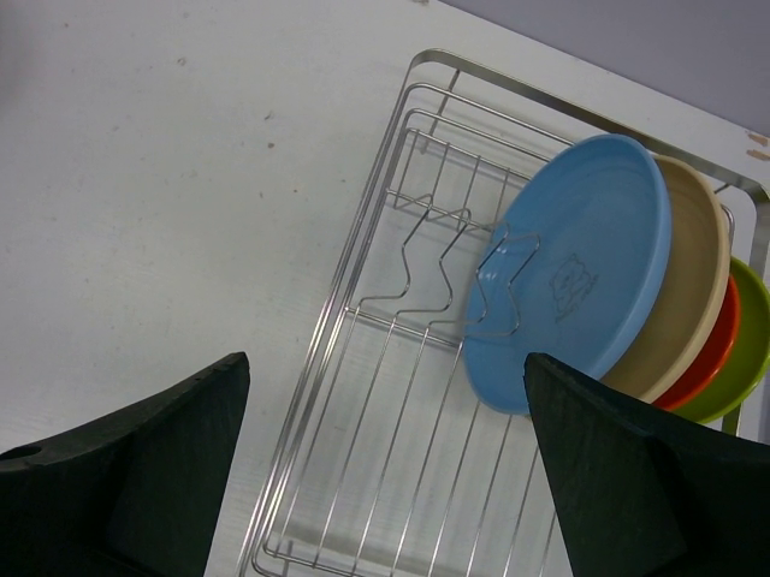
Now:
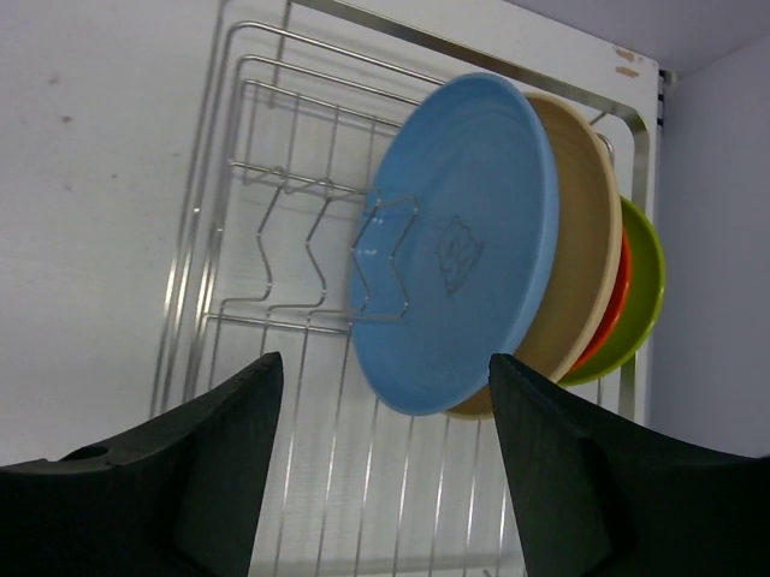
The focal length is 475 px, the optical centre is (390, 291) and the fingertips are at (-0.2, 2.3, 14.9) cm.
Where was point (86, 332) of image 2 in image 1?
[251, 308]
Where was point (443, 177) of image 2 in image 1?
[566, 219]
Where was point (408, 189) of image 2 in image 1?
[532, 228]
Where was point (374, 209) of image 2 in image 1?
[501, 241]
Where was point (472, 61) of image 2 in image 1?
[604, 128]
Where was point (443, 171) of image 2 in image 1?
[566, 214]
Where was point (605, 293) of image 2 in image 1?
[701, 335]
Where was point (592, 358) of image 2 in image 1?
[689, 403]
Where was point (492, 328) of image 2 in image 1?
[589, 351]
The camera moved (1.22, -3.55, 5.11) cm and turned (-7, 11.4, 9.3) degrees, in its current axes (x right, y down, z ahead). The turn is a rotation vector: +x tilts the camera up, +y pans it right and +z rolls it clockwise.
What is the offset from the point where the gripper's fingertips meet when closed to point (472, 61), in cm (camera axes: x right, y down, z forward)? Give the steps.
In image 1: (604, 128)
Lens distortion: small
Corrected for the turn = (604, 128) rotated by (7, -11.4, -9.3) degrees = (474, 47)
Parallax in y = 47 - 61 = -14 px
Pixels from centre = 47 - 291 = -244 px
Depth = (focal length * move down - pixels from centre * move ahead) / parallax = (475 * (-3.55) - (-244) * 5.11) / (-14) = (-1686.25 - (-1246.84)) / (-14) = -439.41 / (-14) = 31.4 cm
Right of the camera ~ 5.4 cm
Down from the camera ~ -15.4 cm
Offset = (right, down, depth) - fingertips = (5.4, -15.4, 31.4) - (-0.2, 2.3, 14.9) = (5.6, -17.7, 16.5) cm
Between the fingers? no
